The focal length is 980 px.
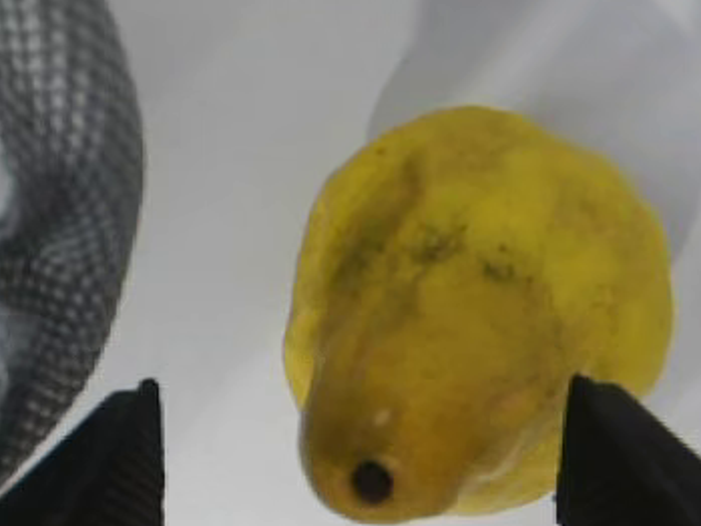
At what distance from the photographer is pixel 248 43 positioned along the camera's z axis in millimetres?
215

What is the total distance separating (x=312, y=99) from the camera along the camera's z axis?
0.215 m

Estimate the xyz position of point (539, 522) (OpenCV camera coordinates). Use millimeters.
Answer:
(41, 56, 214)

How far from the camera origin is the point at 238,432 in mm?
221

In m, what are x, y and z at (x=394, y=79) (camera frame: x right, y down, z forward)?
(0.010, -0.040, 0.211)

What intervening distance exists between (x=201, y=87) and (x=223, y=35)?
1.2 centimetres

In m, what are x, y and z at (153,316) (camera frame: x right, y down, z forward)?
(-0.045, 0.012, 0.224)

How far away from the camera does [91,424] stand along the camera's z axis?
105 mm

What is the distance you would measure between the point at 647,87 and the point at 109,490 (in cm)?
14.6

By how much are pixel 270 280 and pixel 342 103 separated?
4.2 centimetres

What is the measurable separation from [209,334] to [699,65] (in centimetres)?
12.0

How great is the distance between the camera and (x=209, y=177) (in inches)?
8.64

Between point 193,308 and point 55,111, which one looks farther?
point 193,308

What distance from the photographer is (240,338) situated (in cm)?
22.1

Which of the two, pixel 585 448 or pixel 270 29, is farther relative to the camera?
pixel 270 29

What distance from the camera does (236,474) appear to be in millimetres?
222

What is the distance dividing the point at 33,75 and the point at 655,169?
141mm

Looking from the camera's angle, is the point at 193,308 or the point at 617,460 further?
the point at 193,308

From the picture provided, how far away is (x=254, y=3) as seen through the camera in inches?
8.42

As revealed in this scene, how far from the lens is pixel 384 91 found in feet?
0.696

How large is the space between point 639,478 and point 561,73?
127mm
